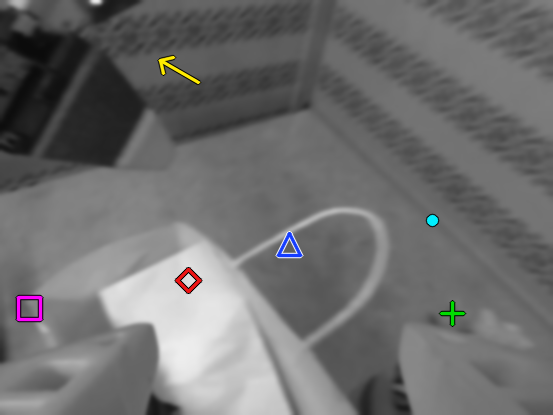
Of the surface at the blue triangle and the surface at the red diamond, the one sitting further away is the surface at the blue triangle.
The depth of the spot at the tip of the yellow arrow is 64.1 centimetres.
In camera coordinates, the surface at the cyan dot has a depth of 69.4 centimetres.
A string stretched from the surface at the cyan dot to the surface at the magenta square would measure 70.9 centimetres.
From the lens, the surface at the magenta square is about 46.7 centimetres away.
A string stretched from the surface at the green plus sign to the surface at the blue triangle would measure 32.7 centimetres.
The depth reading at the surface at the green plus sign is 30.9 centimetres.
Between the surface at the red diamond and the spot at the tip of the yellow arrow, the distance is 52.4 centimetres.
